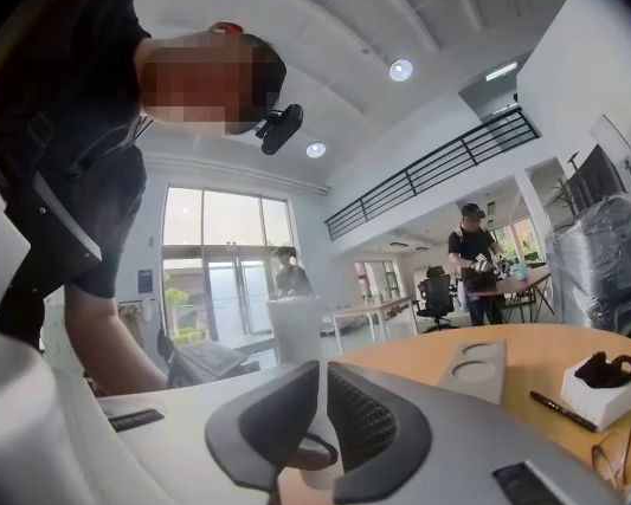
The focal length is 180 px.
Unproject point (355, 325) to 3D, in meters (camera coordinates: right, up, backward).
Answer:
(1.305, -2.376, -5.398)

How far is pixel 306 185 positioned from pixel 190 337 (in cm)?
595.9

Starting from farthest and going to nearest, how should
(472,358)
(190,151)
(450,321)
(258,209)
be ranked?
(258,209), (190,151), (450,321), (472,358)

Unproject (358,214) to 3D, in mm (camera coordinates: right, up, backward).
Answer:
(1415, 1284, -5871)

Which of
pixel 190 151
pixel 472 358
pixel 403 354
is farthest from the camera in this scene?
pixel 190 151

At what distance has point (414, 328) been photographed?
9.271ft

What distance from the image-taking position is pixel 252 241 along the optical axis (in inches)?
209.13

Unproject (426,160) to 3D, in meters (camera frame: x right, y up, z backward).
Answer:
(2.870, 2.491, -4.008)

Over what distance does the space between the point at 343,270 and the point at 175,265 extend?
5418 mm

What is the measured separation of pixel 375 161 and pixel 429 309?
460.9 centimetres

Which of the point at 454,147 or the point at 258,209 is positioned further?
the point at 258,209

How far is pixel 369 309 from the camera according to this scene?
8.188 feet

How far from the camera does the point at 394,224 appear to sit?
188.04 inches

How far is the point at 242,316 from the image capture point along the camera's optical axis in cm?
440.6

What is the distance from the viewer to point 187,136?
414.5 cm

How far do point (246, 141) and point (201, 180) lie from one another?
1.70 metres

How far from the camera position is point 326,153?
20.589ft

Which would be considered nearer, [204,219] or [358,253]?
[204,219]

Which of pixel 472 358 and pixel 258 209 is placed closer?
pixel 472 358

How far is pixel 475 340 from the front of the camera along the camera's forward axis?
1.609 ft

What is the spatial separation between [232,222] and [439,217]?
6.07 m

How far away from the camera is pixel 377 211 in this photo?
17.373 feet

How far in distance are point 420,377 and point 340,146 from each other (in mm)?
7078
